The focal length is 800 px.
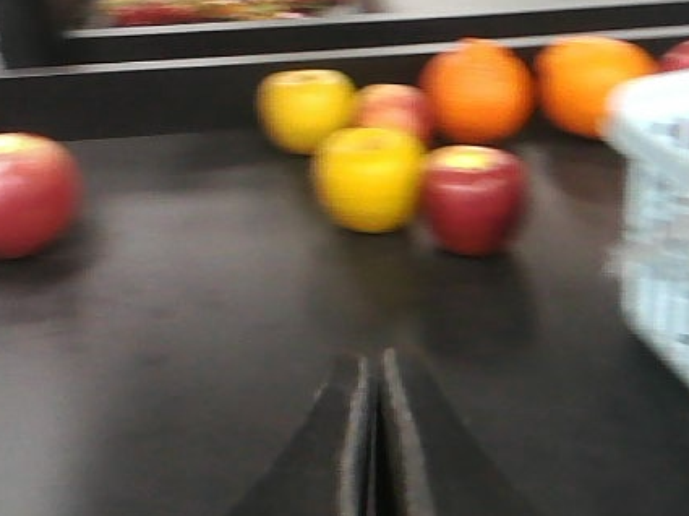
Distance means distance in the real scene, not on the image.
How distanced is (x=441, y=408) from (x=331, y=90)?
2.103 ft

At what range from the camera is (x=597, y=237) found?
59.9 centimetres

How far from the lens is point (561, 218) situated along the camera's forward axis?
62.5 cm

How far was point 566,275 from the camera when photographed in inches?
22.13

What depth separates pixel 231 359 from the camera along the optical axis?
0.51 meters

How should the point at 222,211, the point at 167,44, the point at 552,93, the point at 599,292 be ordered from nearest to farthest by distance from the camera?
the point at 599,292, the point at 222,211, the point at 552,93, the point at 167,44

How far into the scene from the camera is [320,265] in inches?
23.35

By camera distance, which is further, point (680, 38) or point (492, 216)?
point (680, 38)

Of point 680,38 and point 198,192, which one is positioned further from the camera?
point 680,38

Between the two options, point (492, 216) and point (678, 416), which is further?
point (492, 216)

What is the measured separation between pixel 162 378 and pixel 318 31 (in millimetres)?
484

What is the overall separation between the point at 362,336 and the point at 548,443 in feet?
0.46

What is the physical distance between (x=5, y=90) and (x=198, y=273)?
32.3 cm

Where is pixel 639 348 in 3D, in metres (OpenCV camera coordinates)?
(0.181, 0.055, 0.492)

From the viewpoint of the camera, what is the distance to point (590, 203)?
0.64 m

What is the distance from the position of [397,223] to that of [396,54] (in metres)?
0.23

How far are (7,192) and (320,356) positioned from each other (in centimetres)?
25.3

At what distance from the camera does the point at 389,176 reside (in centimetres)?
58.9

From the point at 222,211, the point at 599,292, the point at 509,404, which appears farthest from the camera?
the point at 222,211

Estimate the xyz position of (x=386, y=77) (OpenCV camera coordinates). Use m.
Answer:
(0.041, -0.177, 0.772)

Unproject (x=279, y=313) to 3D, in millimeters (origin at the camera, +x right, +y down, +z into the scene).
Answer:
(-44, 37, 547)

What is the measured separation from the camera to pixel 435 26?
86.0 cm

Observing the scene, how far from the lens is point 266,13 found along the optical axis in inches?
40.88
